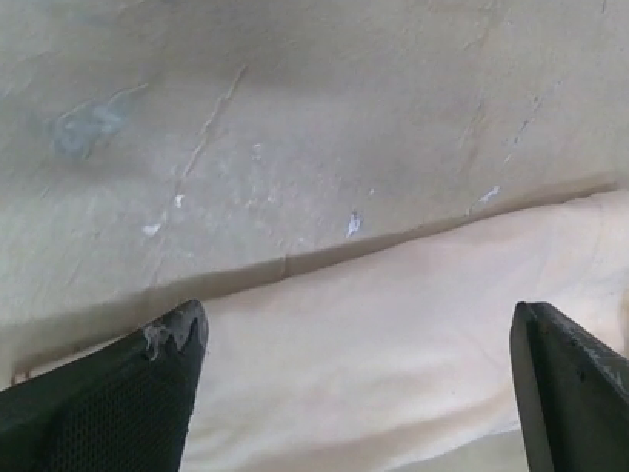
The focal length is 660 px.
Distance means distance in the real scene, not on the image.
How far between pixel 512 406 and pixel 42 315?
0.198m

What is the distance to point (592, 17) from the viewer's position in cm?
21.8

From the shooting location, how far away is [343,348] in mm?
242

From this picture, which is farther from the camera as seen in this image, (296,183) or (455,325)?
(455,325)

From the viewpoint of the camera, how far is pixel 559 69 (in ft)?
0.730

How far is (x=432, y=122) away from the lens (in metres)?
0.214

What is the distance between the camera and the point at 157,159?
189mm

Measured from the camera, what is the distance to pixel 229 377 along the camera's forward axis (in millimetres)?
230

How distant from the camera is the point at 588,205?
0.843 feet

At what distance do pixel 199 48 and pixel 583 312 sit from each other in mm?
202

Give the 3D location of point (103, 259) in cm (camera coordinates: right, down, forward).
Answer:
(-5.8, 0.6, 19.6)

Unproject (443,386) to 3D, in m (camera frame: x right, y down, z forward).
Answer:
(0.054, 0.062, 0.271)

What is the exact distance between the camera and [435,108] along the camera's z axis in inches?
8.36

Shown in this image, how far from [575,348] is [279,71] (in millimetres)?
116

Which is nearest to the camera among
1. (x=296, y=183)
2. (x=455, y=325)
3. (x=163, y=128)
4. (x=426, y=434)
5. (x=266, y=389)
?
(x=163, y=128)

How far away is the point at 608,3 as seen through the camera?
0.715 feet

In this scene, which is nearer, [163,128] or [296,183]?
[163,128]

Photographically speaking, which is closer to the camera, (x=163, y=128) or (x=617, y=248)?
(x=163, y=128)

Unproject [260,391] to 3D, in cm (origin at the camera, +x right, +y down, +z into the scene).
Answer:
(-1.8, 5.4, 23.7)

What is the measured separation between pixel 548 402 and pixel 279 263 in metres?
0.109

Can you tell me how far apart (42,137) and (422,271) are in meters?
0.131

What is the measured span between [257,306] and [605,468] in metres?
0.142

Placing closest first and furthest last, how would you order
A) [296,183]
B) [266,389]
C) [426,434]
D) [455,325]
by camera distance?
[296,183], [266,389], [455,325], [426,434]
